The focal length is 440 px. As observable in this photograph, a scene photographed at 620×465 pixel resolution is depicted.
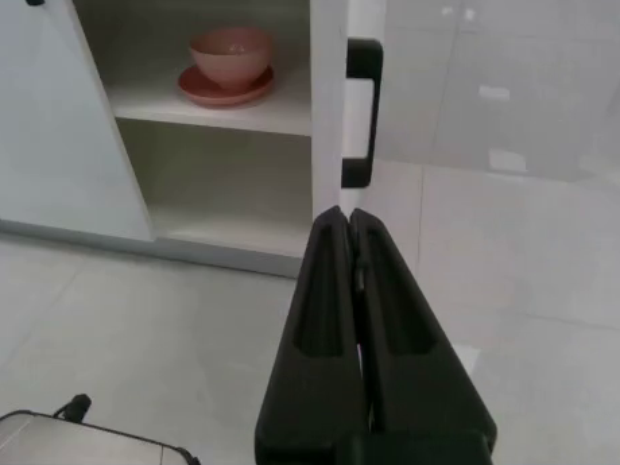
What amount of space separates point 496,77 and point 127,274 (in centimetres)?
97.7

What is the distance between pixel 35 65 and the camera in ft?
2.176

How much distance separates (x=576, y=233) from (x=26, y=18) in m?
1.142

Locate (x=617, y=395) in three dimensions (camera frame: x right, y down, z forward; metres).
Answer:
(0.529, 0.281, 0.738)

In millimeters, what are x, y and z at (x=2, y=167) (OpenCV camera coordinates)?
(-611, -128, 874)

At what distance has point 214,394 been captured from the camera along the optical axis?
0.735 meters

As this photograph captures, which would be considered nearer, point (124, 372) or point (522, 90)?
point (124, 372)

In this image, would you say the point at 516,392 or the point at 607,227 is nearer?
the point at 516,392

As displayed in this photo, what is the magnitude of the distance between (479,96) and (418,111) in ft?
0.509

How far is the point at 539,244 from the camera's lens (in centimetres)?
100.6

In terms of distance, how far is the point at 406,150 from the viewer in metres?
1.242

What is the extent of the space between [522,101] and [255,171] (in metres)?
0.715

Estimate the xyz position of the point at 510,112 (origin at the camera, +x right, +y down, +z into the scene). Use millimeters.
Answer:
(522, -314, 1135)

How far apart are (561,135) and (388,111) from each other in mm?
463

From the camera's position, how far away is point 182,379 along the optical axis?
75.4cm

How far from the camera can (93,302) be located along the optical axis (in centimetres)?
87.0

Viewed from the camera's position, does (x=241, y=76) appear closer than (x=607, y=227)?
Yes

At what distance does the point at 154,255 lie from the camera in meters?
0.946

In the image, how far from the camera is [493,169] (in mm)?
1215

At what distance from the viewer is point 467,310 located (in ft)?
2.889

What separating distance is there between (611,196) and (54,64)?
49.34 inches
